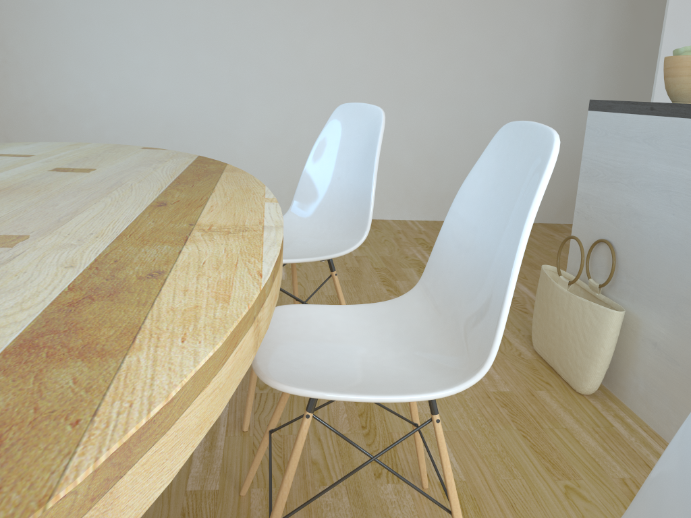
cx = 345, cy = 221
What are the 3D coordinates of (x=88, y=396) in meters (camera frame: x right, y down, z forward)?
(-0.17, 0.12, 0.41)

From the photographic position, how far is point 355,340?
1202 millimetres

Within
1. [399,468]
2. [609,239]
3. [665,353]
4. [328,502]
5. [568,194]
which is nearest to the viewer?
[328,502]

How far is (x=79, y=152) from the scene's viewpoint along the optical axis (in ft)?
5.55

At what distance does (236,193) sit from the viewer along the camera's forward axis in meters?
1.19

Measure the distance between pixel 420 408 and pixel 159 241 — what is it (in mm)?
1252

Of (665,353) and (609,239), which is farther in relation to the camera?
(609,239)

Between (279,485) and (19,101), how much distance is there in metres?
3.56

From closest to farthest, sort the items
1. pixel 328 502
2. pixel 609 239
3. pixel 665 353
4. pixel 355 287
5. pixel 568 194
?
pixel 328 502, pixel 665 353, pixel 609 239, pixel 355 287, pixel 568 194

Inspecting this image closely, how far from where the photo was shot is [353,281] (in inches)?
118

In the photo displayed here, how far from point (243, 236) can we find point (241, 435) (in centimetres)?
97

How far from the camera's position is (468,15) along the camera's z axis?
13.9 feet

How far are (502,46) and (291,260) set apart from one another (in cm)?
327

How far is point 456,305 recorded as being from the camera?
1182mm

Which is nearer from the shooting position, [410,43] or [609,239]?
[609,239]

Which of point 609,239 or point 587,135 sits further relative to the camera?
point 587,135

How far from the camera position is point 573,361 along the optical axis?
1967mm

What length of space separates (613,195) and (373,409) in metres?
1.07

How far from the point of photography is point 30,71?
397cm

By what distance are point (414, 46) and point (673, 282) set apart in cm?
294

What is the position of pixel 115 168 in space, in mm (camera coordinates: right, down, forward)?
(-550, -125, 1426)

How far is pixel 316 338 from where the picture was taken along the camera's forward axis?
119cm

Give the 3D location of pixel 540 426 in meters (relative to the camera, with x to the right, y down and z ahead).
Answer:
(0.57, 0.61, 1.76)
